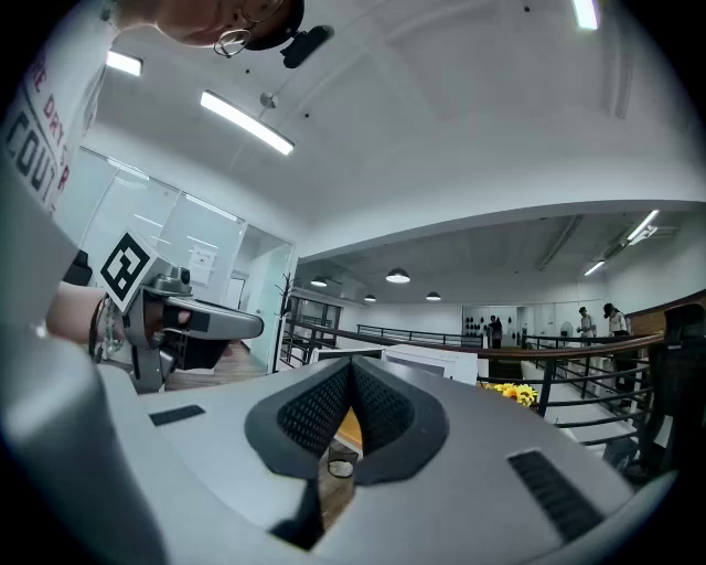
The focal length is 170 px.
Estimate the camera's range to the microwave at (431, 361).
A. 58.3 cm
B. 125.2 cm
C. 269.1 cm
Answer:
A
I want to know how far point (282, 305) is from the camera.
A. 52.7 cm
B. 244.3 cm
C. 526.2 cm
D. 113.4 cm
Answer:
B
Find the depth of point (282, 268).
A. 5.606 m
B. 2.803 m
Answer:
B
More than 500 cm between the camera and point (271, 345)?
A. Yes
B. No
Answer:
B
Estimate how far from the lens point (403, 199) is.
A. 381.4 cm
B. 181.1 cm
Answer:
B
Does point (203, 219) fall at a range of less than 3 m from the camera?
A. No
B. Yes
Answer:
B
